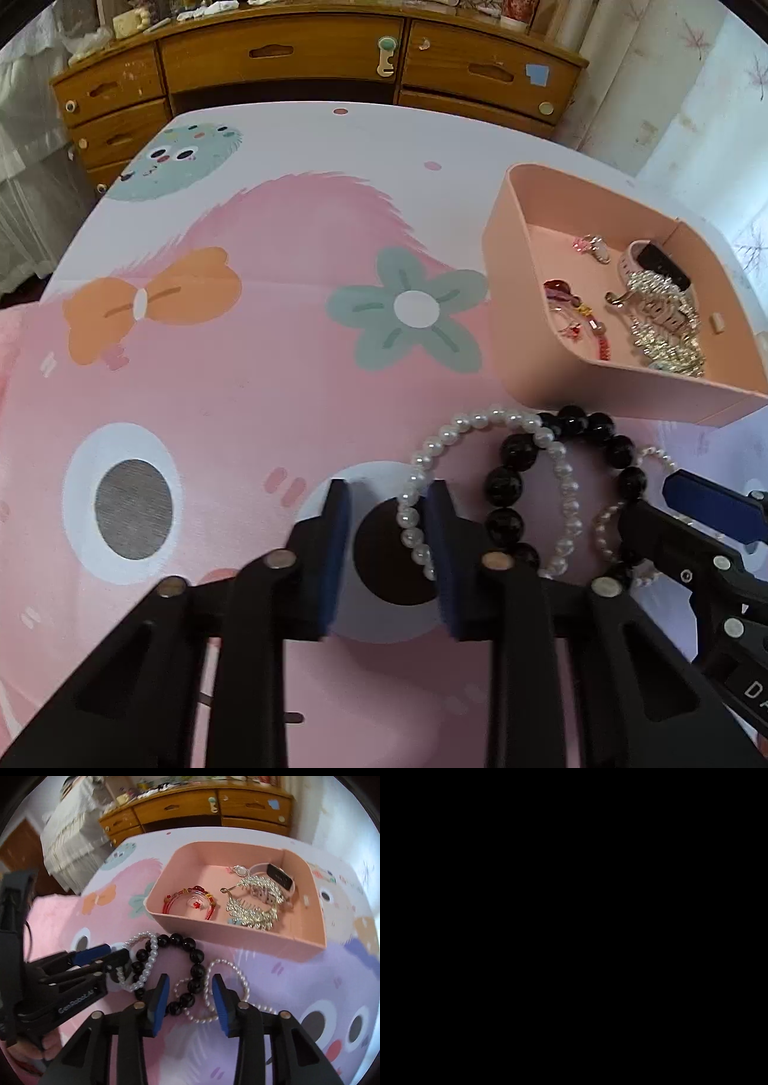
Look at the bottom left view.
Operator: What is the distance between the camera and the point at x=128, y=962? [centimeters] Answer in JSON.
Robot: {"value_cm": 16.9}
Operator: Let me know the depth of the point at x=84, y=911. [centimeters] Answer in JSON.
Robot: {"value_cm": 24.5}
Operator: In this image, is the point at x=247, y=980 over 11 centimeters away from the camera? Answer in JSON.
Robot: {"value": true}
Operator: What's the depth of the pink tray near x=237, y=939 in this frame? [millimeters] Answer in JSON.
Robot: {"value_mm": 129}
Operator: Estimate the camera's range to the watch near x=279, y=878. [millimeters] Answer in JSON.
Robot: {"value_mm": 154}
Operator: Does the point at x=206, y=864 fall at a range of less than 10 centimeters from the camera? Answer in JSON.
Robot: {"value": false}
